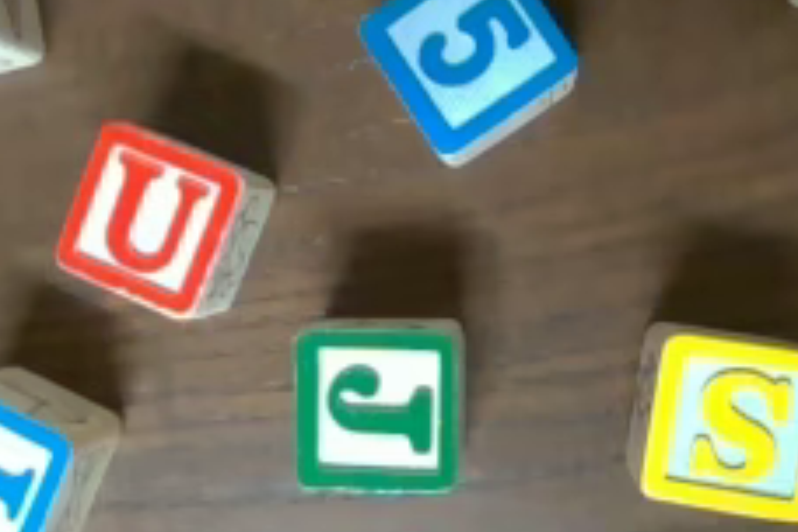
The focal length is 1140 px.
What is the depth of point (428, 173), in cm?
23.6
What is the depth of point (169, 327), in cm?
24.8
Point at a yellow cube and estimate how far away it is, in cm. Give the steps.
Position in the image: (733, 390)
Endpoints: (715, 508), (745, 339)
Apparent size = sqrt((745 - 715)^2 + (508 - 339)^2) = 172 px
Actual size ≈ 3.0 cm
Distance = focal length * actual size / apparent size = 1140 * 3.0 / 172 = 19.9 cm
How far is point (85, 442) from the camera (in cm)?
22.8
